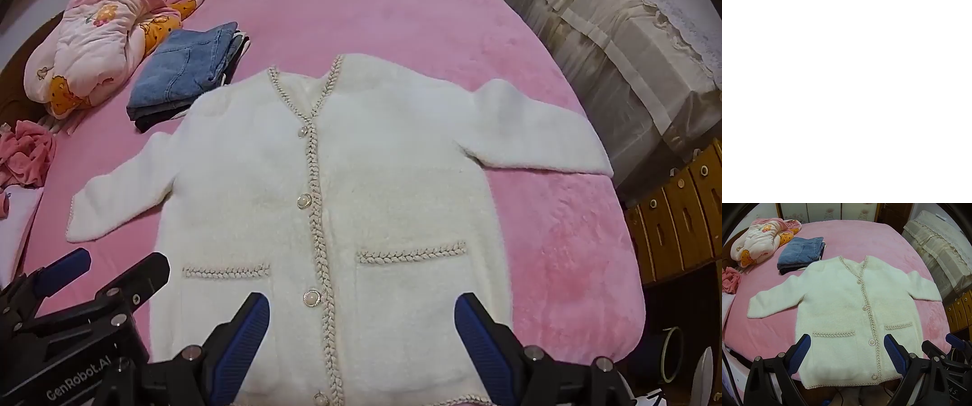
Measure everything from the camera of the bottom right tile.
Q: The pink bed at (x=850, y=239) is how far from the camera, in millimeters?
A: Close to 644 millimeters.
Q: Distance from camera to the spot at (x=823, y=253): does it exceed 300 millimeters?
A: Yes
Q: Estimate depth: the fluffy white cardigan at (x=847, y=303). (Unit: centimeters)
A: The fluffy white cardigan at (x=847, y=303) sits about 38.3 centimeters away.
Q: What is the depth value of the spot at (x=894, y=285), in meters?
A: Estimated at 0.434 meters.
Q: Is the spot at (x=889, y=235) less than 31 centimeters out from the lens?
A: No
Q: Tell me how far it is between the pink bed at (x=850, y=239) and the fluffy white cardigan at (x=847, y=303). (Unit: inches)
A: Around 24.0 inches.
